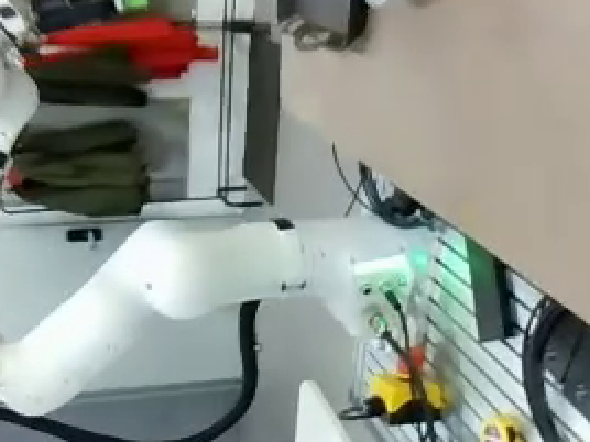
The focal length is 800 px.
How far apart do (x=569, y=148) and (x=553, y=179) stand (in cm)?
3.0

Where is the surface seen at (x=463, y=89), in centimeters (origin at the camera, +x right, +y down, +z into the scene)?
(15.3, -12.2, 71.2)

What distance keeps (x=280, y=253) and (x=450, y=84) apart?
17.04 inches

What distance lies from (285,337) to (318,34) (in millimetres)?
3869

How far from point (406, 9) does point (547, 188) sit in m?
0.30

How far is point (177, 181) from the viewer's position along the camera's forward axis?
15.199 feet

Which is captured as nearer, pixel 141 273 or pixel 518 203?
pixel 518 203

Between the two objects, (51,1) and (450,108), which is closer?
(450,108)

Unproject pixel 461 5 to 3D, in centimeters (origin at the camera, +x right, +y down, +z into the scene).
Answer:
(15.0, -19.8, 70.2)

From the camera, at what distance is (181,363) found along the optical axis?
5198 millimetres

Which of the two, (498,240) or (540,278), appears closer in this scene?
(540,278)

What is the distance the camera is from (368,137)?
922 mm

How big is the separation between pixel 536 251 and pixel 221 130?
159.55 inches

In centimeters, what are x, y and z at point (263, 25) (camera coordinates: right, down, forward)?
(-17.7, -109.2, 436.1)

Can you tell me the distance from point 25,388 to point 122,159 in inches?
137.88

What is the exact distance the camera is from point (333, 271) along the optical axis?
1.11m

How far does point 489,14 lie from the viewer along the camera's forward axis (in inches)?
25.92

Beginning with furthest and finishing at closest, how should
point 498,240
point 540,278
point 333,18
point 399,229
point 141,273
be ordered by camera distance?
point 399,229 > point 141,273 > point 333,18 > point 498,240 > point 540,278

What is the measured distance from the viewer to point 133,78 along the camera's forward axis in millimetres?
4153

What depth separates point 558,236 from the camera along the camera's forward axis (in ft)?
1.92

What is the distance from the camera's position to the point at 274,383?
4.80 m

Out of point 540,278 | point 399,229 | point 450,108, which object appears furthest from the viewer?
point 399,229

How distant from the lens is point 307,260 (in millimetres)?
1102
